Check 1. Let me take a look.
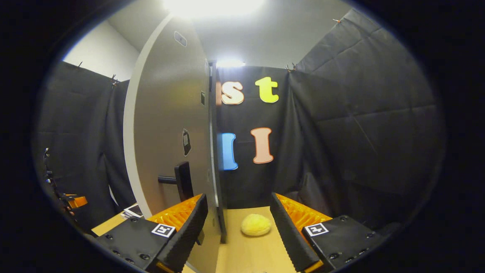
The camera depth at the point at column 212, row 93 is 40.4 centimeters.
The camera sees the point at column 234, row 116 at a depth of 91.7 centimeters.
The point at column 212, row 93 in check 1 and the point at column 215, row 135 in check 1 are 15.5 centimeters apart.
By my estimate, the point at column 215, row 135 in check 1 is 41.1 centimeters from the camera.
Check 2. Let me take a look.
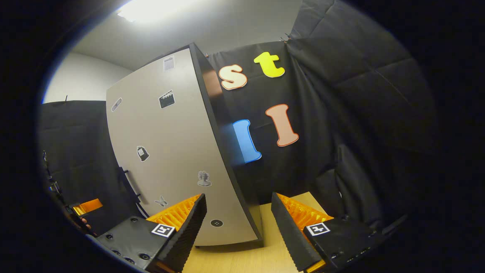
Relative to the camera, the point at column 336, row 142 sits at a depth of 66.3 centimeters.
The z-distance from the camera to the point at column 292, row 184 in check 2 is 80.8 centimeters.
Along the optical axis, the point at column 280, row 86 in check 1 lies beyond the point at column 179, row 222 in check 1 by 88.6 centimeters.
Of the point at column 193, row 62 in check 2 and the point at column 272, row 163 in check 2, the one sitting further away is the point at column 272, row 163 in check 2.
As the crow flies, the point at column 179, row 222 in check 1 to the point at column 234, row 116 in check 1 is 87.1 centimeters.
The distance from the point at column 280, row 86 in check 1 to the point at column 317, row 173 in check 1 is 76.0 centimeters.
